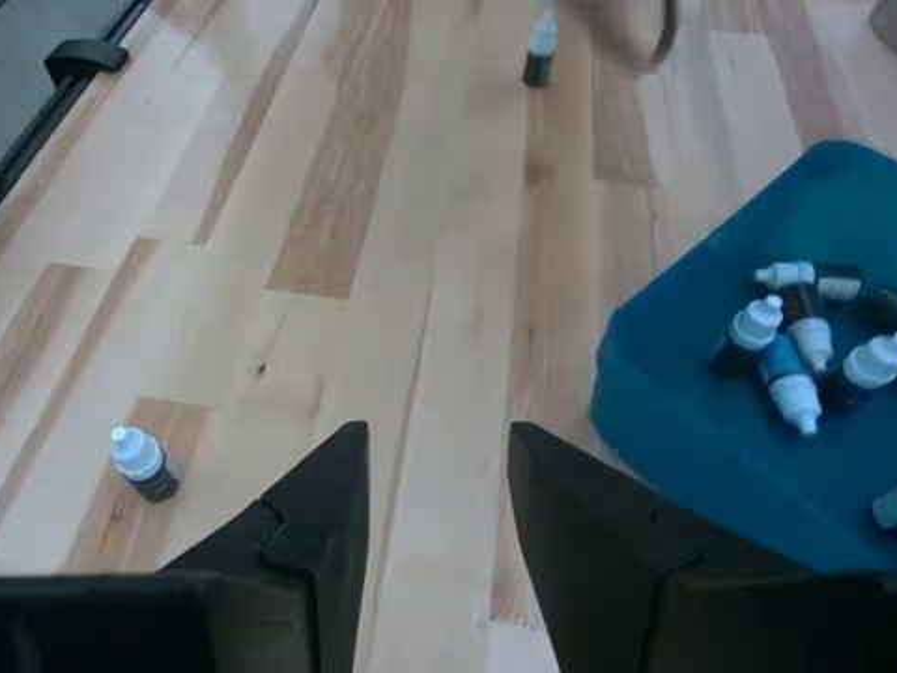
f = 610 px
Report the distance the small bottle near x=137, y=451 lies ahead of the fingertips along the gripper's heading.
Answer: 11.4 centimeters
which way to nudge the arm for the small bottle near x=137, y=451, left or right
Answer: Left
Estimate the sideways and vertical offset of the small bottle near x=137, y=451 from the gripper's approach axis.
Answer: Left by 10.7 centimeters and down by 7.0 centimeters
